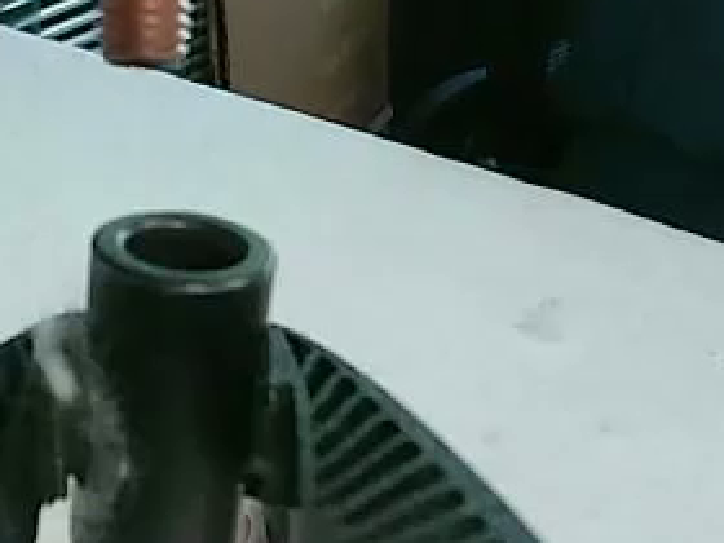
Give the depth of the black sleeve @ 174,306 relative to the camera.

0.119 meters.

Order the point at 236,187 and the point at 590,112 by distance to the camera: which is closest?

The point at 236,187.

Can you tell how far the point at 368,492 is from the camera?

0.106 meters.

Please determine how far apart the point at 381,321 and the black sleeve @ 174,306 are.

0.289 meters.

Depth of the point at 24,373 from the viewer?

0.121 meters.

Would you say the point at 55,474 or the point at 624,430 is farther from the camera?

The point at 624,430.

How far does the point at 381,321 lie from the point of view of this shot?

0.407 meters.

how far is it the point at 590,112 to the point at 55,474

0.607 meters.

